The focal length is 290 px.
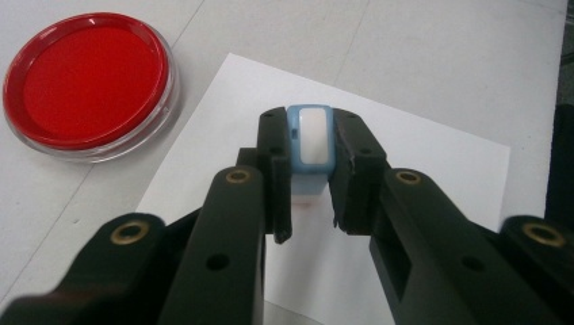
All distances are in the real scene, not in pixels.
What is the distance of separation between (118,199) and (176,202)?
0.089ft

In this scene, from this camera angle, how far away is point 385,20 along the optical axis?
0.168 meters

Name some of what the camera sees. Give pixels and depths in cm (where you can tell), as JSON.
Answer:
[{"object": "blue stamp", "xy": [309, 138], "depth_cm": 10.4}, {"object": "white paper", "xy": [418, 168]}]

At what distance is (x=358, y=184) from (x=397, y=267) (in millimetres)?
25

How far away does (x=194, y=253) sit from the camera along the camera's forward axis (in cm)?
5.5

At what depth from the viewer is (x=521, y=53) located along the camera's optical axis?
0.161 metres

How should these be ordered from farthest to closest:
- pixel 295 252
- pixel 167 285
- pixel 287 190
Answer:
pixel 295 252 > pixel 287 190 > pixel 167 285

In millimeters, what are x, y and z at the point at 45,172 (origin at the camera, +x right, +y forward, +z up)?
(-115, 138, -5)

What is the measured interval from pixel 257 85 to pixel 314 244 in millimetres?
84

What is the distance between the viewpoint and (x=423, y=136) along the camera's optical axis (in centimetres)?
14.4

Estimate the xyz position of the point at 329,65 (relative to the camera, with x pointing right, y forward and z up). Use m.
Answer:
(0.023, 0.158, 0.052)

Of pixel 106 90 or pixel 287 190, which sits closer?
pixel 287 190

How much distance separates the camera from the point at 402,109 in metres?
0.149

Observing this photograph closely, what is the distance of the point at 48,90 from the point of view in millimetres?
139

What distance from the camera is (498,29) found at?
0.166 m

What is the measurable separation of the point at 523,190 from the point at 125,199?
7.22 inches

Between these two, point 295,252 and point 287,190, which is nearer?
point 287,190

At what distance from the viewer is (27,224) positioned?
130 mm
